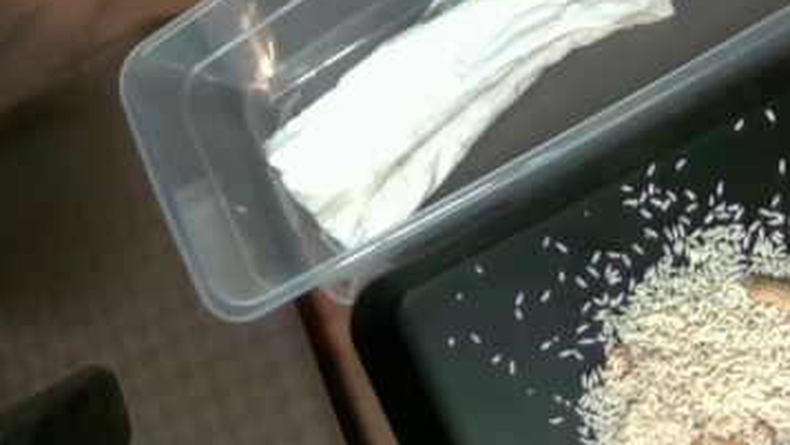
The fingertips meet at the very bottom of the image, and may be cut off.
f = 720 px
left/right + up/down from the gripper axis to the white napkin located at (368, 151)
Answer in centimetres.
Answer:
It's 5.2 cm to the left and 6.5 cm down in the gripper's frame.
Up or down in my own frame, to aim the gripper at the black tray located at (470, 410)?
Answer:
For pointing at the black tray located at (470, 410), the required vertical shift in the end effector's frame is down.
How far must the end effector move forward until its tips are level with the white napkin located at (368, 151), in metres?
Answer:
The white napkin located at (368, 151): 0.250 m.
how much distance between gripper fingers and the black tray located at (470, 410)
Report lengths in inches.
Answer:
It's 11.2 in.
